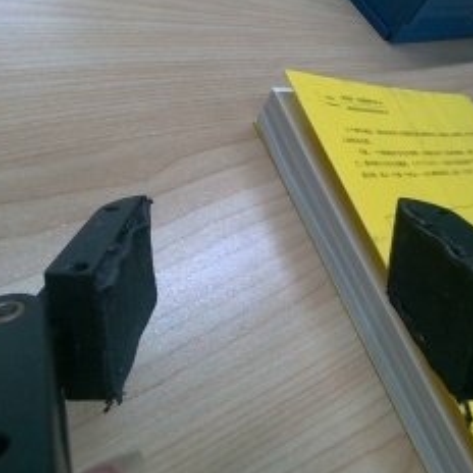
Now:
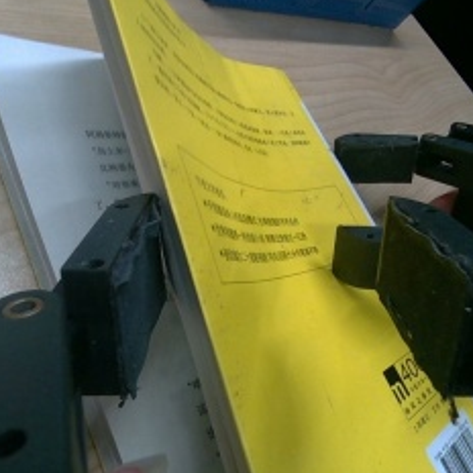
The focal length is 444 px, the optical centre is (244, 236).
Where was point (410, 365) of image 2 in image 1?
out of view
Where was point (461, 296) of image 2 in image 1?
on the gripper
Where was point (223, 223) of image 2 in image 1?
hidden
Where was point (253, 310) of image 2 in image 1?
out of view
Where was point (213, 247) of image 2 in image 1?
hidden
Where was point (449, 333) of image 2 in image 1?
on the gripper
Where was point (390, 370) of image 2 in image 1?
out of view
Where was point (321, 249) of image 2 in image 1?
out of view
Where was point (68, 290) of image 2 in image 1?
on the gripper
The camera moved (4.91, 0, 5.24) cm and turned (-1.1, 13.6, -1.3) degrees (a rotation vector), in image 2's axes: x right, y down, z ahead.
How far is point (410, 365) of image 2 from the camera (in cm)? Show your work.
Same point in image 1: out of view, so can't triangulate
Depth by eye ≈ 16.5 cm
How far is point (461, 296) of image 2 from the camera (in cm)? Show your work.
Same point in image 1: it moves with the camera, so can't triangulate
Depth by eye ≈ 7.5 cm
